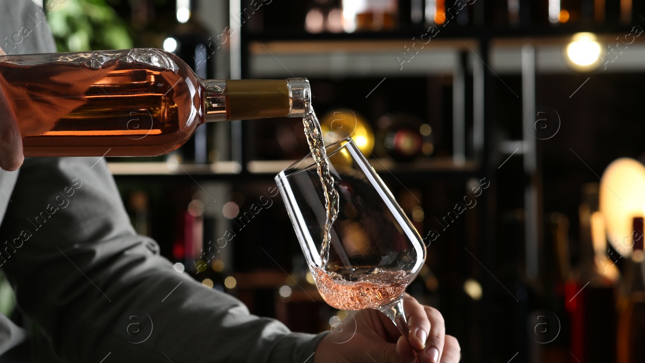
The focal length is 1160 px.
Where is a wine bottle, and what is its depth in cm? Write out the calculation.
Location: (128, 100)
Edge pixels: (8, 100), (309, 100)
Span in the image = 309 − 8 = 301 px
True span ≈ 21.3 cm
Distance = focal length × true span ÷ span in the image = 1160 × 21.3 ÷ 301 = 82.1 cm
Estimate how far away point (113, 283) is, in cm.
110.9
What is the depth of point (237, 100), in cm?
83.9
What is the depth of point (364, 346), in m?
0.925
